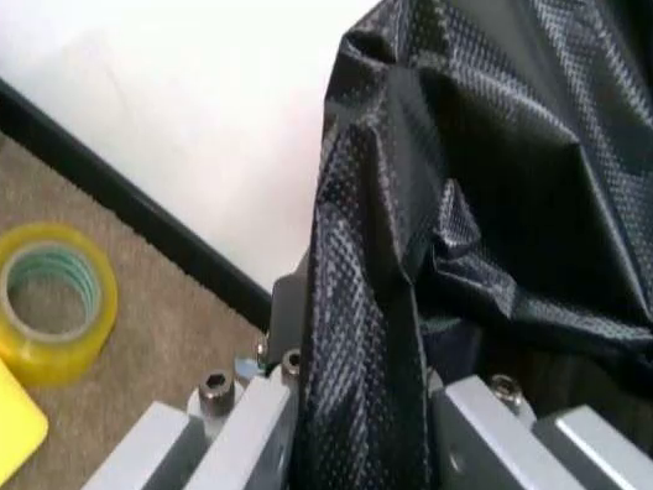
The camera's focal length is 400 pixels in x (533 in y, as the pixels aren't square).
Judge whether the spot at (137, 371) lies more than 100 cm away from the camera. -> No
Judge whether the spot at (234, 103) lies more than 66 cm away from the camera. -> No
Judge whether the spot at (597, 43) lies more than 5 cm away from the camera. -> Yes
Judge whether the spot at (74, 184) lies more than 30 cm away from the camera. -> Yes
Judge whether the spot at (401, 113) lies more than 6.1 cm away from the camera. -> Yes
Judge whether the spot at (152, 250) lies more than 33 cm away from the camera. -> Yes
